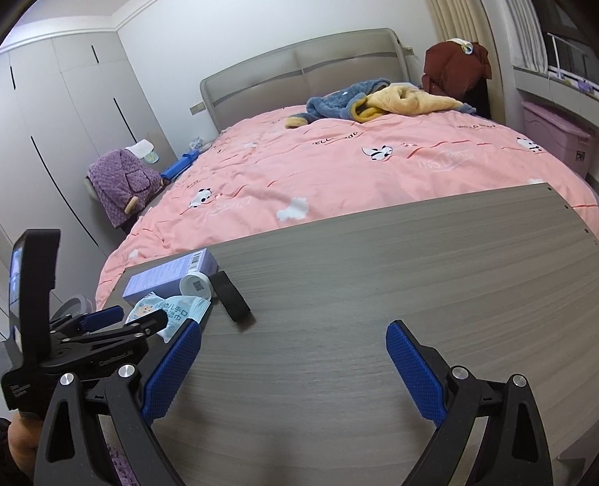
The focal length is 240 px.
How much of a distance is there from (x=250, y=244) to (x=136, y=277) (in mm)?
180

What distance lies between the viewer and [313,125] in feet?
3.117

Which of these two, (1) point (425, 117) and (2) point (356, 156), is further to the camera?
(1) point (425, 117)

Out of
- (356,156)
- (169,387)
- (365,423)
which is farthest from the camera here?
(356,156)

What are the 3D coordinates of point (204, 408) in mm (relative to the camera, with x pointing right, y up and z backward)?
(-81, -141, -158)

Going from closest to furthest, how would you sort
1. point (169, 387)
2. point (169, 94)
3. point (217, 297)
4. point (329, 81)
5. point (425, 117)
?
point (169, 387) < point (217, 297) < point (425, 117) < point (329, 81) < point (169, 94)

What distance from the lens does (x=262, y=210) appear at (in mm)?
528

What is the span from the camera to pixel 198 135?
2228mm

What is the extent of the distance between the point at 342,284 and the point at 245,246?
149mm

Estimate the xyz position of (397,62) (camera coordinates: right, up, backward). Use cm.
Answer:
(87.0, 161.3, -155.5)

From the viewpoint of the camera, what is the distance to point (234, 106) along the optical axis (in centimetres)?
189.5

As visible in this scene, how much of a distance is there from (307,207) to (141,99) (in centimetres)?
263.3

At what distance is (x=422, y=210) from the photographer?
10.19 inches

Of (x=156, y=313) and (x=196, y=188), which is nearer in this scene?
(x=156, y=313)

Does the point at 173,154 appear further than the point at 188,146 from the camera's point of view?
No

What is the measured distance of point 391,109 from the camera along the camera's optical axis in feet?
2.792

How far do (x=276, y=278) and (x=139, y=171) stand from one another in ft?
5.123

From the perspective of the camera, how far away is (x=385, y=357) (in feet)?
0.507

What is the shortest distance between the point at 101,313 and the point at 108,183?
135.3 cm

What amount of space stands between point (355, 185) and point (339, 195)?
43mm

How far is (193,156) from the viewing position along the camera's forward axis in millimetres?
1731

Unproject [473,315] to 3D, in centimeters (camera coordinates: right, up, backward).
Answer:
(13.9, -5.5, -14.9)

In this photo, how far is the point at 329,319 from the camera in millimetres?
196
